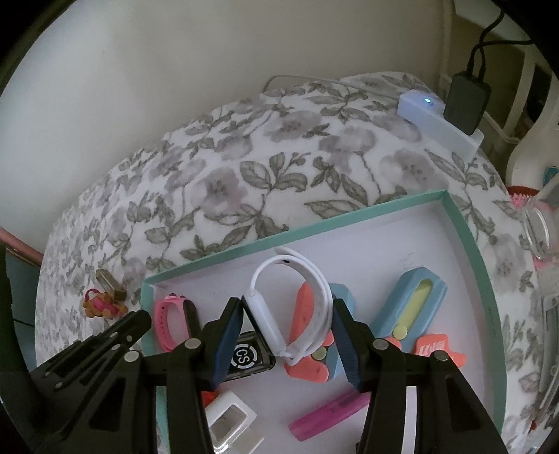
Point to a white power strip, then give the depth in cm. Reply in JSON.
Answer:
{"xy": [437, 118], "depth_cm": 16.6}

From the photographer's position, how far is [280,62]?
27.1cm

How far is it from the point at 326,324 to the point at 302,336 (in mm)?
16

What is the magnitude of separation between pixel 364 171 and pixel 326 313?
0.482 ft

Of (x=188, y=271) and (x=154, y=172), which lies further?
(x=154, y=172)

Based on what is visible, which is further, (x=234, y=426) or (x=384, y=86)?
(x=384, y=86)

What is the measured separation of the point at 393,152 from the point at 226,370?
0.24 meters

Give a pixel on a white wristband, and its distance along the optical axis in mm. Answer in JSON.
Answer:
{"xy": [314, 283], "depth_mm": 116}

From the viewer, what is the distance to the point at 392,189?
0.588ft

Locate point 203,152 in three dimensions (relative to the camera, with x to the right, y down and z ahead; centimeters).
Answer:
(-11.3, -13.4, 27.1)

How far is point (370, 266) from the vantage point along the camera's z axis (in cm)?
15.7

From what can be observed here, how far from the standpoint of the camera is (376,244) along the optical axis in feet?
0.53

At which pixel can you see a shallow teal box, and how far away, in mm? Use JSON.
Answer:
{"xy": [465, 230], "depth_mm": 123}

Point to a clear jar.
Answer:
[542, 227]

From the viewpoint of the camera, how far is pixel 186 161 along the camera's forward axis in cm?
27.5

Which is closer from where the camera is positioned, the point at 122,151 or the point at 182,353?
the point at 182,353

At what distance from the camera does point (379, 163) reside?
0.629ft

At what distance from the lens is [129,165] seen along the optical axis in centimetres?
34.6

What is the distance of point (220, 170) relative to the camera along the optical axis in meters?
0.24

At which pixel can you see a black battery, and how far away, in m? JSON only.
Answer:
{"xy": [246, 356], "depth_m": 0.130}

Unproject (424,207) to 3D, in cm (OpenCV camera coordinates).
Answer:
(11.7, -3.2, 14.9)

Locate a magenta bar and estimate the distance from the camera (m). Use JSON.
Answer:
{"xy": [328, 416], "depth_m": 0.116}

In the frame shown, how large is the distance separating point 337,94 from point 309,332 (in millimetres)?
312
